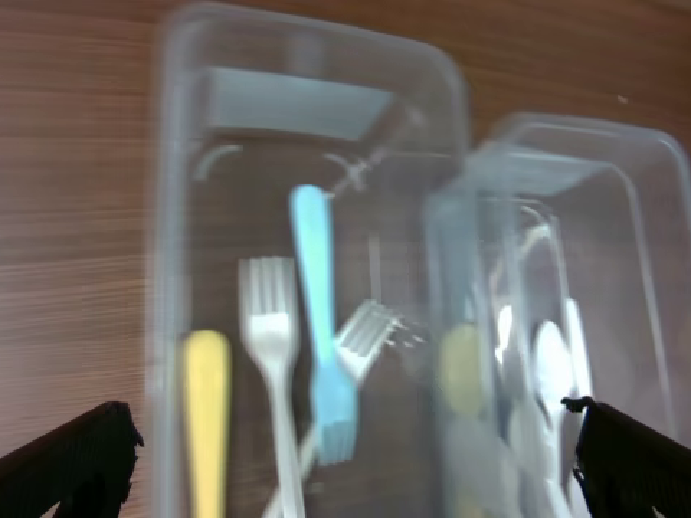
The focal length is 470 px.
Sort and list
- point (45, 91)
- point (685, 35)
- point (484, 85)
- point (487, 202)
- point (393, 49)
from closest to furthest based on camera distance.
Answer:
point (393, 49) → point (45, 91) → point (487, 202) → point (484, 85) → point (685, 35)

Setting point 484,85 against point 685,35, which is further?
point 685,35

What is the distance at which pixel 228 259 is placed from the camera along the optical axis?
26.8cm

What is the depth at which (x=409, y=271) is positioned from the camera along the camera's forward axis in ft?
0.988

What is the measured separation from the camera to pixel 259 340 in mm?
266

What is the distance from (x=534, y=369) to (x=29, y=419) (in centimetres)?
29.3

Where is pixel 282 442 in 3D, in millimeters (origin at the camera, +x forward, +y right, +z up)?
(259, -35, -102)

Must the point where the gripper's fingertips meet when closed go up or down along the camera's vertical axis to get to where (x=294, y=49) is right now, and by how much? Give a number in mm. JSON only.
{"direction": "up", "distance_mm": 127}

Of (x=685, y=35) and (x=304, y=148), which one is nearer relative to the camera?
(x=304, y=148)

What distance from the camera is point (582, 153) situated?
27.0cm

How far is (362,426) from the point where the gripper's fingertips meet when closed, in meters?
0.191

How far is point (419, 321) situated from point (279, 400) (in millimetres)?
99

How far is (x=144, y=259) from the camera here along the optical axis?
25.5cm

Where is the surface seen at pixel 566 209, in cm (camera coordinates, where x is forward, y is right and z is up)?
(35.3, 17.0, 3.8)

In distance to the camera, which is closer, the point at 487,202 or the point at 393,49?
the point at 393,49

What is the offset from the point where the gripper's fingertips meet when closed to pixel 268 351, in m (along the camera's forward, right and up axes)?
(0.171, -0.045, -0.019)

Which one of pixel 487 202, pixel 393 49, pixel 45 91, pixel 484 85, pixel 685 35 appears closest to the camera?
pixel 393 49

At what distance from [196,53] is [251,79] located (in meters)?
0.039

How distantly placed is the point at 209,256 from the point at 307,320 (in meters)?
0.066

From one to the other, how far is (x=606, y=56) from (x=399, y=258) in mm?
280

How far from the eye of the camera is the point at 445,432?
0.953ft

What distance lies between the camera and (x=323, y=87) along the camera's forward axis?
237mm

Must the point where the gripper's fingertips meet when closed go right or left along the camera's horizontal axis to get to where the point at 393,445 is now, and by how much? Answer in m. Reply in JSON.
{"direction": "right", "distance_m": 0.027}

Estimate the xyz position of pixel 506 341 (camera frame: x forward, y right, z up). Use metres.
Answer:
(0.313, 0.109, -0.056)

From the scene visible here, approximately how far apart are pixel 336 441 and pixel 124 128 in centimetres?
21.3

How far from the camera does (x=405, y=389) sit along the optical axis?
28.7cm

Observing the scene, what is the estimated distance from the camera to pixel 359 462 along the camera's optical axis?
271 mm
